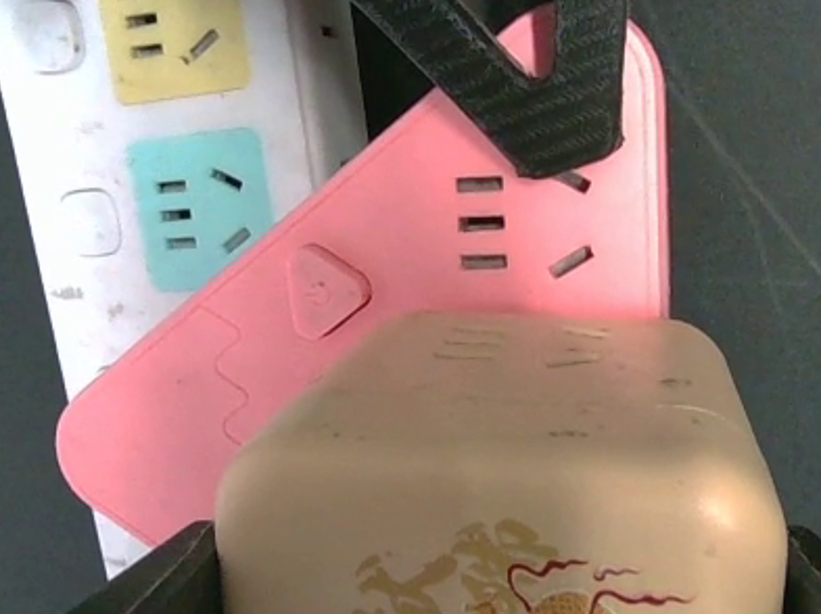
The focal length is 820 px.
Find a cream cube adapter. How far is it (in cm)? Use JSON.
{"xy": [502, 548], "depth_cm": 7.5}
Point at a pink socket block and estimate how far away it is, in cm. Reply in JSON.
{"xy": [429, 224], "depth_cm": 13.6}
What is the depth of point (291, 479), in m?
0.08
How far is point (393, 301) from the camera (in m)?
0.14
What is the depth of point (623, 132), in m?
0.13
